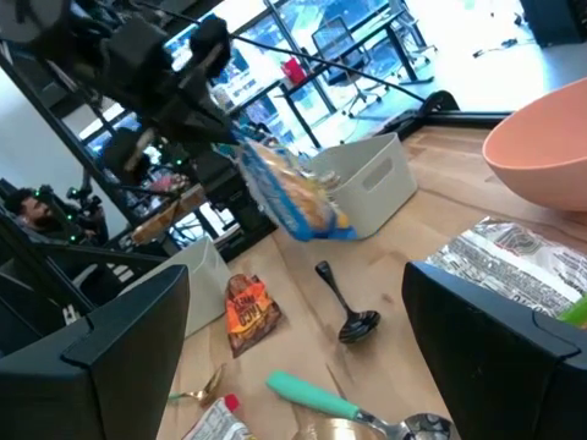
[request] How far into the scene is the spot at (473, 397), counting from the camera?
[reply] 3.2 inches
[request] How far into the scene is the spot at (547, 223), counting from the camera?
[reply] 14.4 inches
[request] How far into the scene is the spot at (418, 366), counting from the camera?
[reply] 12.4 inches
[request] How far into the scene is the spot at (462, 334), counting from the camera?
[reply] 3.3 inches
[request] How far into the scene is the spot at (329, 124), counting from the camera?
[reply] 164.1 inches
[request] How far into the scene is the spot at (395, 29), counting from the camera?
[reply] 167.7 inches
